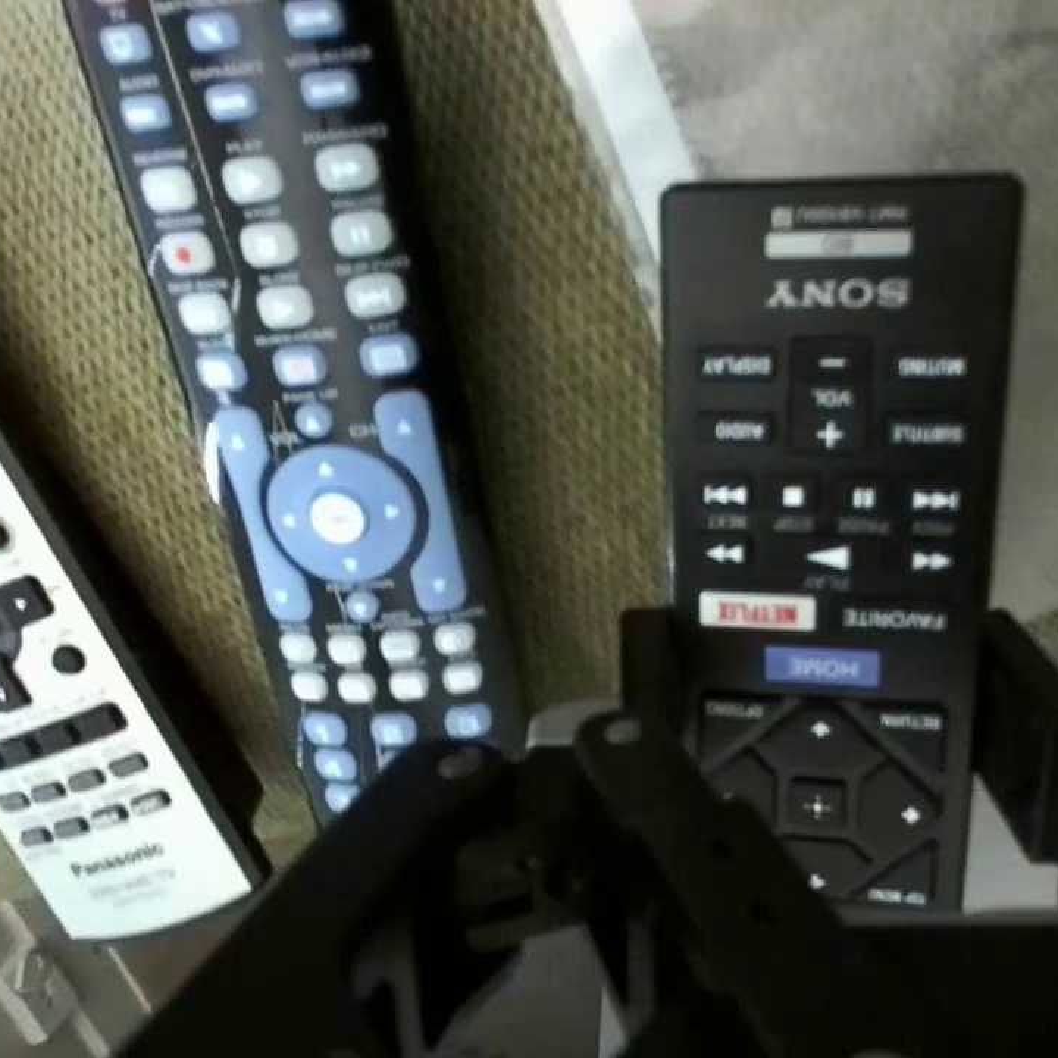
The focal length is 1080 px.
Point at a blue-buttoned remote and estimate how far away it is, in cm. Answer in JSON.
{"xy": [249, 90], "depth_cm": 15.5}
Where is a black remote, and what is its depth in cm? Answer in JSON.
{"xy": [844, 276], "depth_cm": 13.6}
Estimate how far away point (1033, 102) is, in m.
0.17
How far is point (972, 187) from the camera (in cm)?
13.0
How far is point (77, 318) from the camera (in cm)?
20.7
